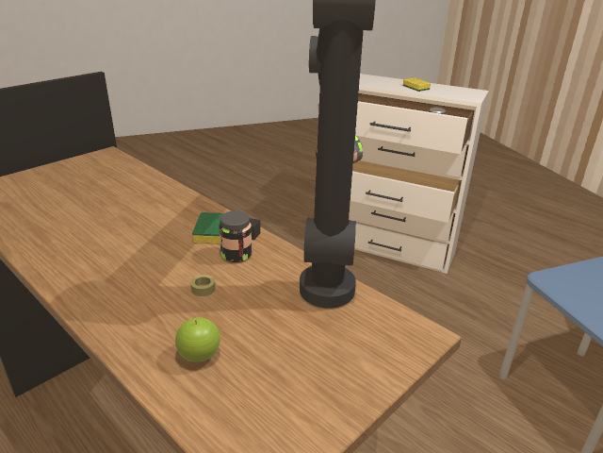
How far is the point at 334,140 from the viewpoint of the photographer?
0.875 metres

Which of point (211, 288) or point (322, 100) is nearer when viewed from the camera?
point (322, 100)

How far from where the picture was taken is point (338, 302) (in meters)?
1.004

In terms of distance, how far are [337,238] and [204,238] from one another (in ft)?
1.249

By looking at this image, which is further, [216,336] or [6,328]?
[6,328]

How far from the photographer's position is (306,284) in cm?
101.8

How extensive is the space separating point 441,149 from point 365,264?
29.31 inches

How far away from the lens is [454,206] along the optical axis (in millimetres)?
2330

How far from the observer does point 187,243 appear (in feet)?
3.944

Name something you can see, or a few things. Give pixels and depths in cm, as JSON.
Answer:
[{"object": "sponge", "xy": [207, 228], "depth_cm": 121.0}, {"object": "jar", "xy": [235, 236], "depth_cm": 109.9}]

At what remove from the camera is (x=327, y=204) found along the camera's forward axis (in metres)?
0.929

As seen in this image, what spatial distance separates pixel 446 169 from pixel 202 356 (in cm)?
168.5

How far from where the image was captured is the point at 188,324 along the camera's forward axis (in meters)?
0.860

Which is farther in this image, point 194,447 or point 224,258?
point 224,258

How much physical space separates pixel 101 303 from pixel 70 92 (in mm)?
831

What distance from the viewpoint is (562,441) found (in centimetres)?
169.4

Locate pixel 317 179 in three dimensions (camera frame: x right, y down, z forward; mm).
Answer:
(30, -84, 926)

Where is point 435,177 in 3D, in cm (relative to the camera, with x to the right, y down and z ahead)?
(62.4, -22.6, 238.6)
